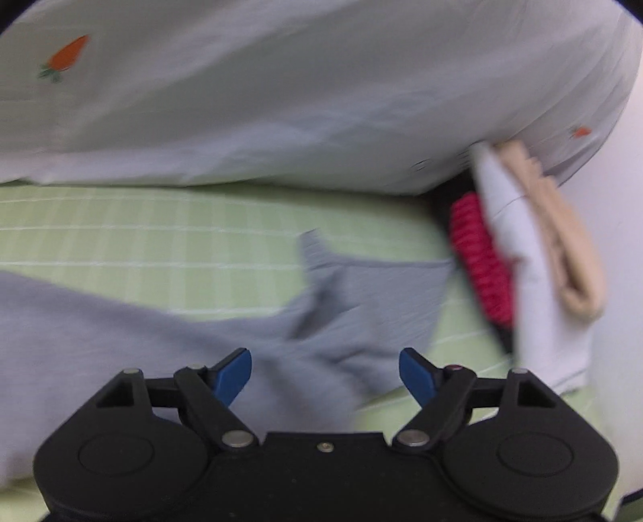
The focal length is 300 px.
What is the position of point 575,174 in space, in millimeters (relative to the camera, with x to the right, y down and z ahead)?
(472, -199, 399)

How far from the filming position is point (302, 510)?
0.037 metres

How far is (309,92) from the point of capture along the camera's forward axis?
24.9 cm

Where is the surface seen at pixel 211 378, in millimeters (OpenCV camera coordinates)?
(-40, 35, 93)

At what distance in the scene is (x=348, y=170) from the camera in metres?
0.345

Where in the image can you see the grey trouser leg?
(362,305)

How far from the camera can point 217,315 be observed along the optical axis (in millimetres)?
219

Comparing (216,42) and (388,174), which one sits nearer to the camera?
(216,42)

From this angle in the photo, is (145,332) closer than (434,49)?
Yes

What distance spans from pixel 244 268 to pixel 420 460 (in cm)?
23.5

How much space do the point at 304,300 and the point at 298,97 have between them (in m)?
0.196

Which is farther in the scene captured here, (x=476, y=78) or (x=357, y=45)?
(x=476, y=78)

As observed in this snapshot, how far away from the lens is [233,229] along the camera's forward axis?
0.284 metres

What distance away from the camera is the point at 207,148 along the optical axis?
0.279 metres

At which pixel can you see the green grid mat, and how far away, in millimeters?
[141, 225], 240 millimeters

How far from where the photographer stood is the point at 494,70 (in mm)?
236

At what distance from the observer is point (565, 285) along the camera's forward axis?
26.8 centimetres

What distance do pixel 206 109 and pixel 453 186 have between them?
355 mm

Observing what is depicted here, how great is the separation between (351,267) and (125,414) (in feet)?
0.892
